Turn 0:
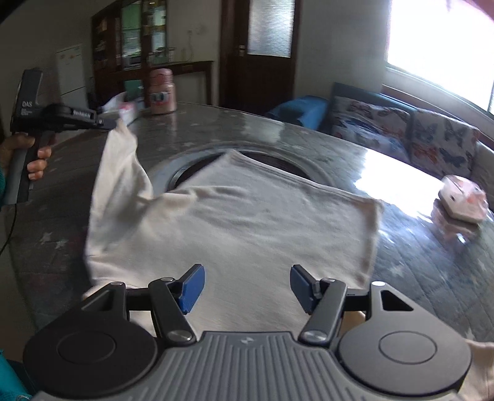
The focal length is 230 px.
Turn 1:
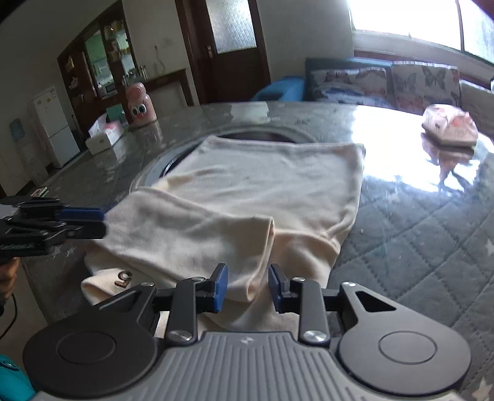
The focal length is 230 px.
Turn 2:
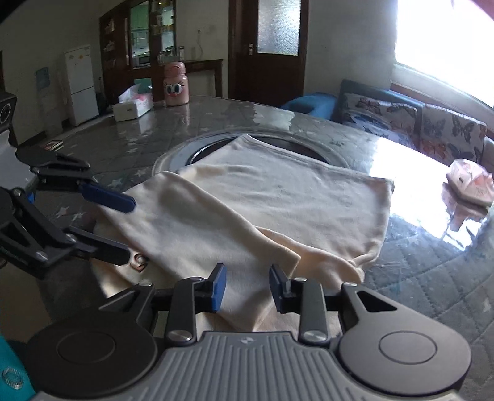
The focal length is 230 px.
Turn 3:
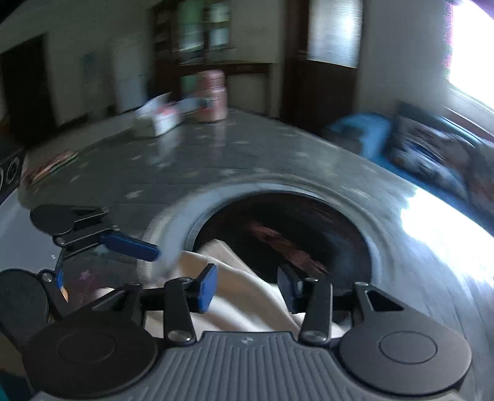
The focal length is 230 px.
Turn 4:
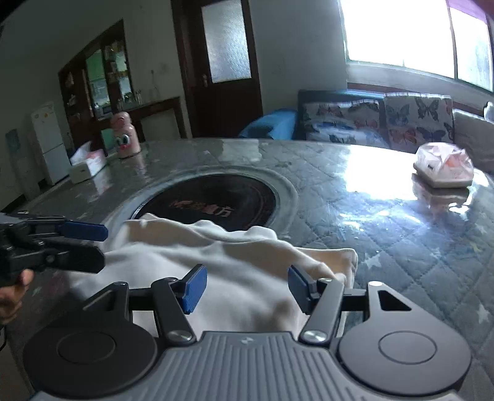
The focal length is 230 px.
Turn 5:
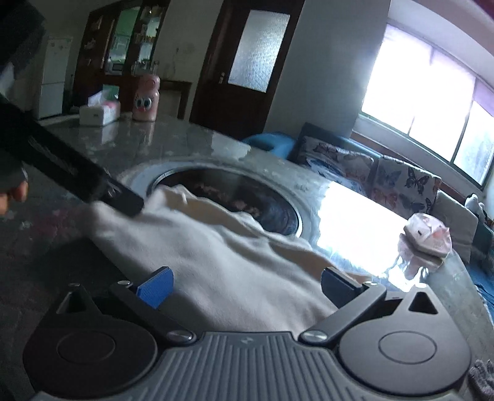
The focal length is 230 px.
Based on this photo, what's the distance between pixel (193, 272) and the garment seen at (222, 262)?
3.1 cm
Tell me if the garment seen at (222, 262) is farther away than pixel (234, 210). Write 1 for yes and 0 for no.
0
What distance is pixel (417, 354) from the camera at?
3.5 cm
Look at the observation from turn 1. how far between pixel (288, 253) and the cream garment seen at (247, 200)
10.7 cm
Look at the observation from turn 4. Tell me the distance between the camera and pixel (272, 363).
4.4 cm
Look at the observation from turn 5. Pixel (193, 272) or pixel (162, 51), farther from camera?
Pixel (162, 51)
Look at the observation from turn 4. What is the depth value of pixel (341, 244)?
23.7 cm
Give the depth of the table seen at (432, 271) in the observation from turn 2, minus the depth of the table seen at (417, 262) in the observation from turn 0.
-4.9 cm
